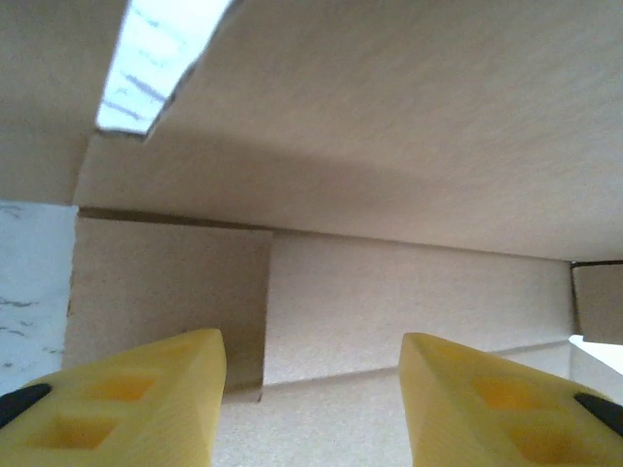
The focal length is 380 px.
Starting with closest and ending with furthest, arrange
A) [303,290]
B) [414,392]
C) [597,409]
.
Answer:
[597,409], [414,392], [303,290]

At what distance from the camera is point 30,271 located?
0.09m

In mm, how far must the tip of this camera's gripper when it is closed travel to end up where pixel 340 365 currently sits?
32

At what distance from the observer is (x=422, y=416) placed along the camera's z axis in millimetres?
78

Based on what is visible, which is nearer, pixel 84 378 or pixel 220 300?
pixel 84 378

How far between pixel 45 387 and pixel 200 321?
0.04 metres

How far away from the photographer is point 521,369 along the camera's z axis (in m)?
0.07

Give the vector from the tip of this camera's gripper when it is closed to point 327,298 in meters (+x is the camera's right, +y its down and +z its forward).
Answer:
(0.005, -0.009, 0.025)

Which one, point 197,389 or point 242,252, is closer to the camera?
point 197,389

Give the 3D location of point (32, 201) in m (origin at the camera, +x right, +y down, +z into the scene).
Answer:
(-0.064, -0.007, 0.088)

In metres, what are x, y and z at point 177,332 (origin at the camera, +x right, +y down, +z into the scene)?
(-0.032, 0.024, 0.092)

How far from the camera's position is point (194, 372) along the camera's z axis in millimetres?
73

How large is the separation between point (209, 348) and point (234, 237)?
0.093 ft

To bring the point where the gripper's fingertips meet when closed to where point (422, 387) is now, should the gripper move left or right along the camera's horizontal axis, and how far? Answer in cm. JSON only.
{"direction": "right", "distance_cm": 2.2}

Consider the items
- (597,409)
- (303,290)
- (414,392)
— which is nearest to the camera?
(597,409)

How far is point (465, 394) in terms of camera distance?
0.210ft

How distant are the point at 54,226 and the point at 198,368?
50mm

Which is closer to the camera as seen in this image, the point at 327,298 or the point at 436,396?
the point at 436,396

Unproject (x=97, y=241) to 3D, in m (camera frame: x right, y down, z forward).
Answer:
(-0.047, 0.002, 0.084)

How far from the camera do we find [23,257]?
3.41 inches

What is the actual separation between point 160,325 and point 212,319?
13 mm

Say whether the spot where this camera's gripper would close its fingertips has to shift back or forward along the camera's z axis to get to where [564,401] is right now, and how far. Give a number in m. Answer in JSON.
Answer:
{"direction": "back", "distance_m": 0.033}

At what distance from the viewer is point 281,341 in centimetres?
11.1

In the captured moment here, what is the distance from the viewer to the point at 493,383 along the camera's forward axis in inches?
2.77

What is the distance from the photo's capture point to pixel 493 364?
74 mm
